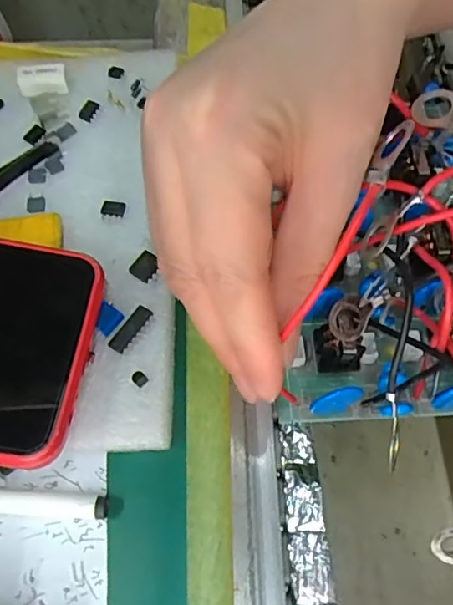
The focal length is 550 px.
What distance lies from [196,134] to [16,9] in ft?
1.60

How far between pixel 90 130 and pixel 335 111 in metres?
0.14

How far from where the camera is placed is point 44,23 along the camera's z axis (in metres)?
0.53

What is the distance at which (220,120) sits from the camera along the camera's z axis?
127 millimetres

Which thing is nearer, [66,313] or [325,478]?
[66,313]

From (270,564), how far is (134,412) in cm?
6.8

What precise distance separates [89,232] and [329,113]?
11.5 cm

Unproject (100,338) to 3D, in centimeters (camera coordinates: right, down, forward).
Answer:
(-4.5, 1.3, 19.7)

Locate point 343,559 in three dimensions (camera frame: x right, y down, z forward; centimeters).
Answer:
(6.0, 13.2, 27.9)

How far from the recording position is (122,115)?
0.25 metres

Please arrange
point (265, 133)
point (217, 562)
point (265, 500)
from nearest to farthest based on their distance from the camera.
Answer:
point (265, 133) → point (217, 562) → point (265, 500)

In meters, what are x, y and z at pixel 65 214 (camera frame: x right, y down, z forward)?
(-0.066, -0.036, 0.226)

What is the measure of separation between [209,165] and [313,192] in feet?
0.12

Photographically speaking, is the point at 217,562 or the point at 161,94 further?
the point at 217,562

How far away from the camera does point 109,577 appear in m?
0.17

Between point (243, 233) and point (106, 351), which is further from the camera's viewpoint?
point (106, 351)

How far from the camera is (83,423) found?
18.7cm

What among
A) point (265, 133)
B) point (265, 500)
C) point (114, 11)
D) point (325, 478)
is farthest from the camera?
point (114, 11)

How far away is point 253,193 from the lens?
13.2 cm

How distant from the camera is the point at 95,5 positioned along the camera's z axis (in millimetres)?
522

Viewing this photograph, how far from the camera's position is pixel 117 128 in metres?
0.24

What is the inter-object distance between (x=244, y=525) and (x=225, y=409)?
0.04m

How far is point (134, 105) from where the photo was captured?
249 millimetres
